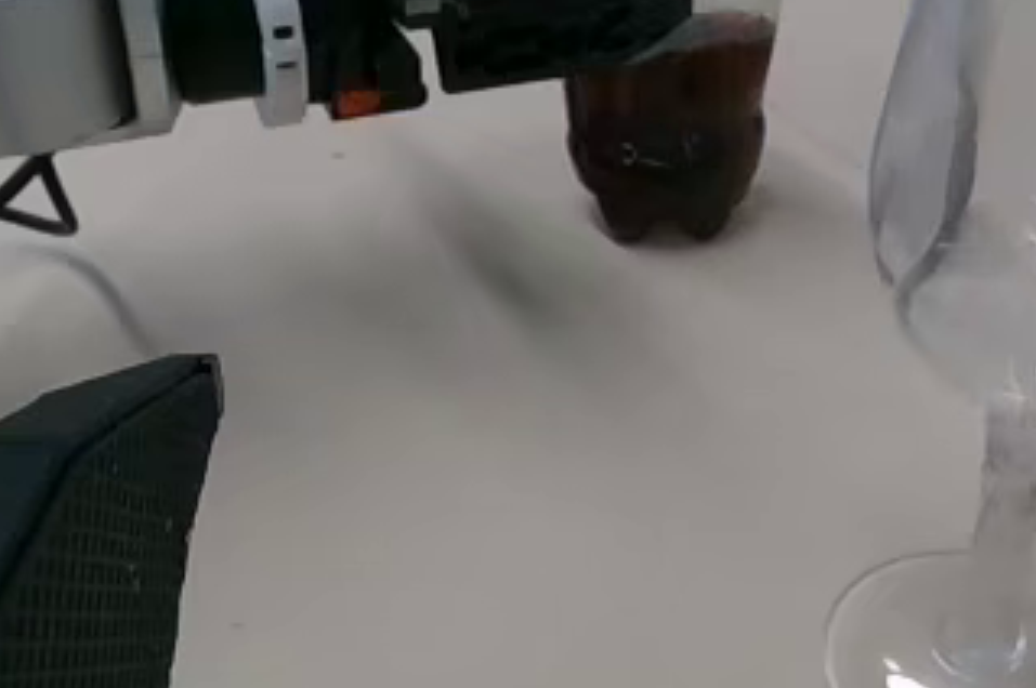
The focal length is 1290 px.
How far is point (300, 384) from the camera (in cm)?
38.6
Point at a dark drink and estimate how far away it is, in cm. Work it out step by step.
Location: (670, 128)
Opposite edges: (571, 132), (762, 124)
Apparent size = √((762 − 571)² + (132 − 124)²) = 191 px
Actual size ≈ 6.2 cm
Depth = focal length × actual size ÷ apparent size = 1290 × 6.2 ÷ 191 = 41.9 cm
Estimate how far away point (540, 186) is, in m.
0.47
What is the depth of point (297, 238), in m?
0.45
